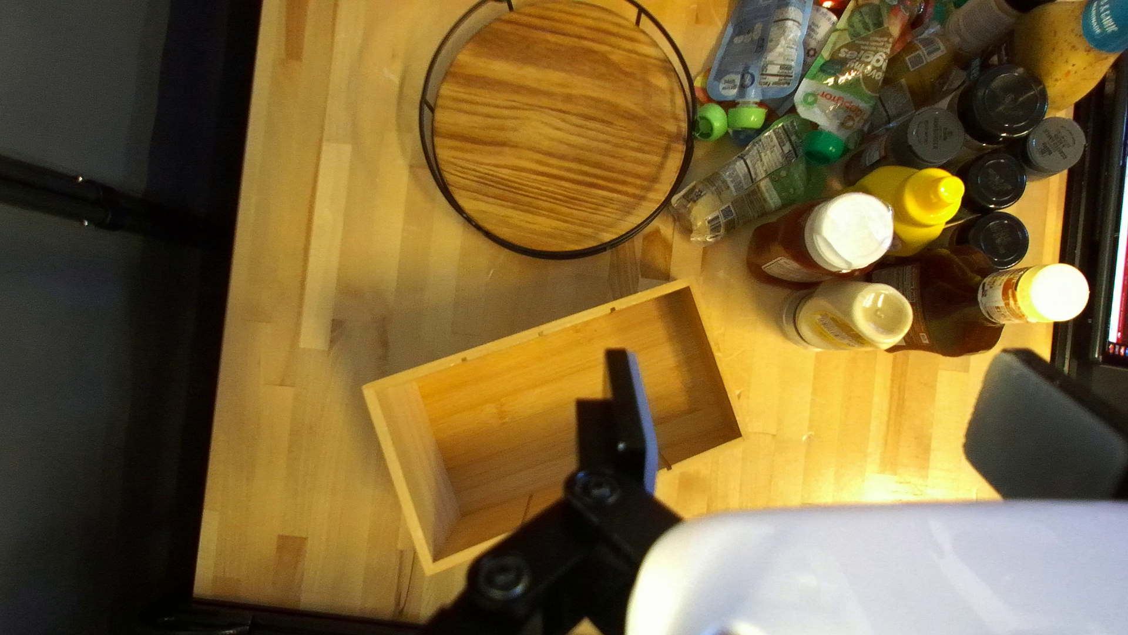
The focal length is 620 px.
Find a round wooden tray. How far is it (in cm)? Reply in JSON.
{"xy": [561, 104], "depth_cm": 55.2}
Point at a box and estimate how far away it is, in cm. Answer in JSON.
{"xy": [476, 411], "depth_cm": 56.2}
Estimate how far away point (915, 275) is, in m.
0.480
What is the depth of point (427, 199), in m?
0.578
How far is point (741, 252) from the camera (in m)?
0.571
